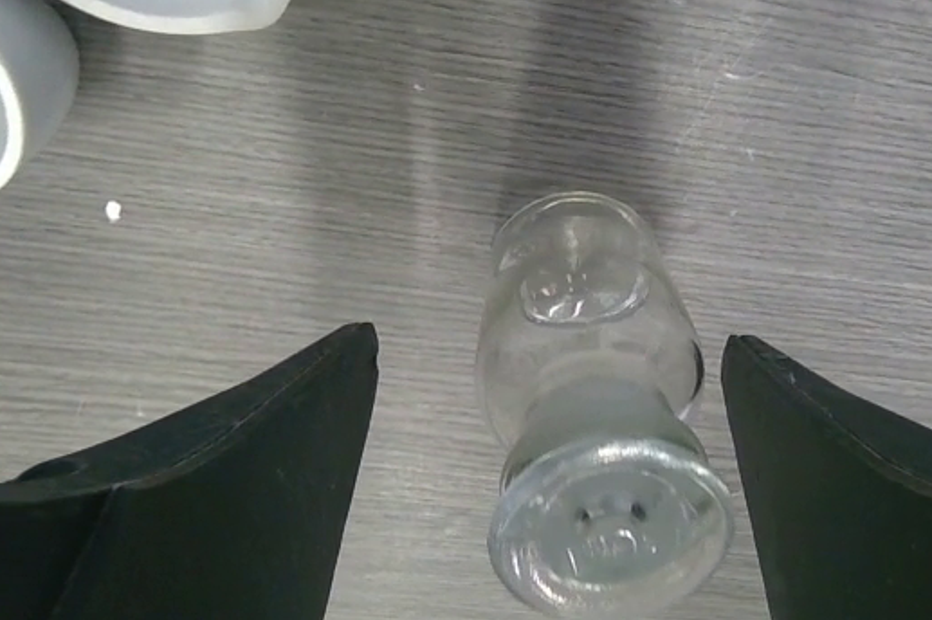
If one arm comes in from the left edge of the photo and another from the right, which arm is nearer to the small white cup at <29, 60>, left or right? left
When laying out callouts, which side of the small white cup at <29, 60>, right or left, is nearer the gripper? right
